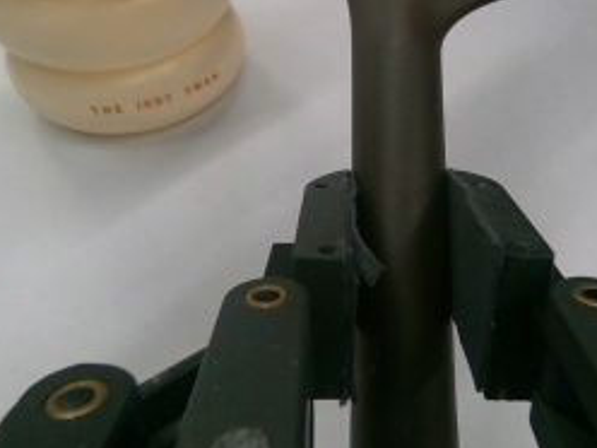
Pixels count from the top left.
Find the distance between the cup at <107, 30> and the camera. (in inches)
7.6 inches, roughly.
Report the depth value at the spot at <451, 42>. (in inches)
About 10.7 inches.
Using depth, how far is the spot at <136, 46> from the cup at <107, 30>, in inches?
They're about 0.4 inches apart.
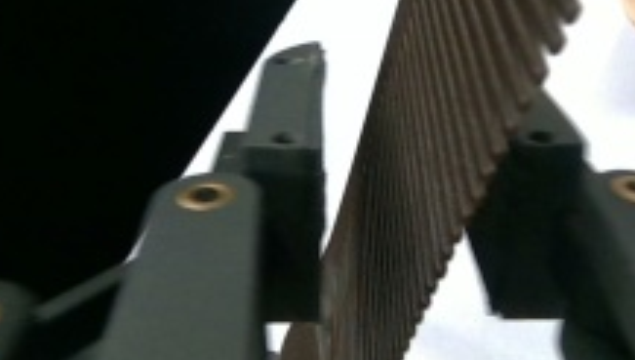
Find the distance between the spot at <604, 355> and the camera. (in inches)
2.8 inches, roughly.
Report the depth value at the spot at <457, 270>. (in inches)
About 10.5 inches.
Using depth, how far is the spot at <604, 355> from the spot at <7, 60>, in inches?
They're about 46.0 inches apart.
